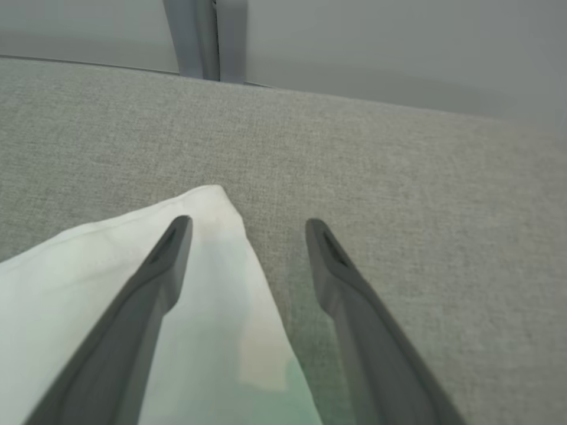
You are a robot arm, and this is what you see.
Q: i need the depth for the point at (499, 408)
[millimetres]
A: About 114 millimetres
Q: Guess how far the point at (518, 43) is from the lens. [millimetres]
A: About 373 millimetres
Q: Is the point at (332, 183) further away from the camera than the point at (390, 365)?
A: Yes
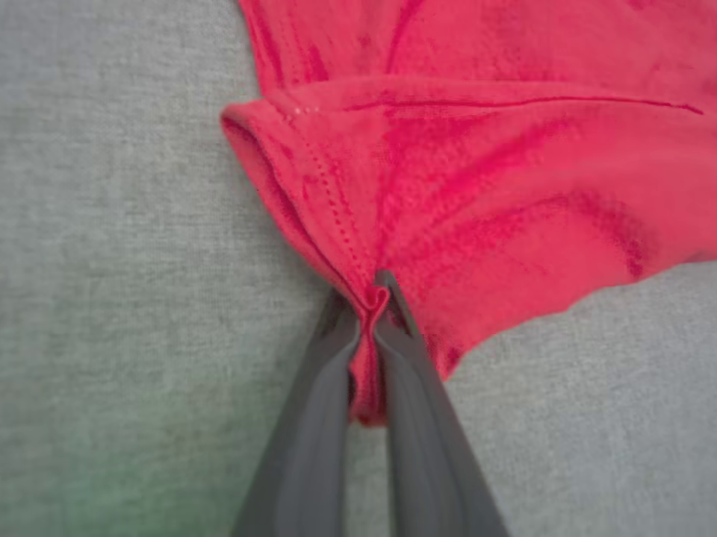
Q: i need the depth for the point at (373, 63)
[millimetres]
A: About 112 millimetres
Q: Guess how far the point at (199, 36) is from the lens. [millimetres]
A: About 101 millimetres
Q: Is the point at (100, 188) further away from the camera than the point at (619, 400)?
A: No
